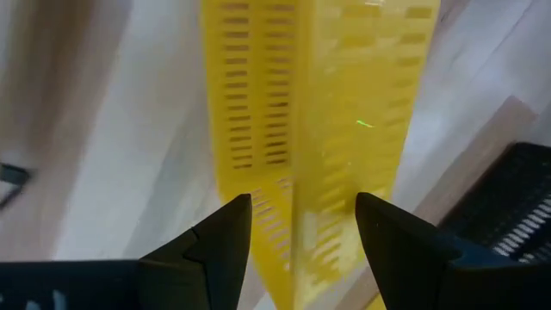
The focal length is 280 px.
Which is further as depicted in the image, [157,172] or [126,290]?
[157,172]

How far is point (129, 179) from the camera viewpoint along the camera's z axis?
18.1 cm

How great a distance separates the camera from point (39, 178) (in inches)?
6.60

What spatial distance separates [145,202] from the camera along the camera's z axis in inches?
7.58

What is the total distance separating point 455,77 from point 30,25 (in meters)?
0.259

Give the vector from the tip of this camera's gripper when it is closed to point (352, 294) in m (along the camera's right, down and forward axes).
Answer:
(0.071, 0.130, 0.192)

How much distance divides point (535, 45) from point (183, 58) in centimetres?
25.1

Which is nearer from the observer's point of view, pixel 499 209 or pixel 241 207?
pixel 241 207

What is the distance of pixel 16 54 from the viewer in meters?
0.137

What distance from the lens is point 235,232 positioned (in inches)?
3.17

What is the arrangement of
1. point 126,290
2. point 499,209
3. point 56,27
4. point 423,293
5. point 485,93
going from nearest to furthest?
point 126,290
point 423,293
point 56,27
point 485,93
point 499,209

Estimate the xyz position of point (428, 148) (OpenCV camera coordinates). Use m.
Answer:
(0.124, -0.008, 0.229)

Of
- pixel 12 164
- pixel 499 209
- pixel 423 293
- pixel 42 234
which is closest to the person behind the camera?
pixel 423 293

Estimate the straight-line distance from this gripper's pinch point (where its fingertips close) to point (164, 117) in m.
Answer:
0.108

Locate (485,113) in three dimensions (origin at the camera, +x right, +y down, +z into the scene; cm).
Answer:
(16.9, -3.7, 22.5)

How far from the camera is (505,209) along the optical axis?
0.252m

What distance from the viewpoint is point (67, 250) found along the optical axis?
0.640ft

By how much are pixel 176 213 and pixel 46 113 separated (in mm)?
98

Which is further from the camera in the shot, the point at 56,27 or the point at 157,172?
the point at 157,172

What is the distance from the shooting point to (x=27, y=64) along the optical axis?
0.140 m

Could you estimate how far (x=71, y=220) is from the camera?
0.186 metres

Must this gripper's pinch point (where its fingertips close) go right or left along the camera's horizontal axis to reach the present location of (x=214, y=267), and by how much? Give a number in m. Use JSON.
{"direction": "left", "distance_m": 0.025}

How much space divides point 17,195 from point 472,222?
361 millimetres

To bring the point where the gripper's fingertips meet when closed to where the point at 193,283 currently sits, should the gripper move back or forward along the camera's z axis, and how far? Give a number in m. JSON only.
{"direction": "back", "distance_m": 0.057}

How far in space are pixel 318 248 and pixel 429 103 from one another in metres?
0.158

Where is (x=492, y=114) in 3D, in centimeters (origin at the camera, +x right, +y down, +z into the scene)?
(17.6, -3.6, 22.7)

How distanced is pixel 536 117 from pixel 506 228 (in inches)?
4.12
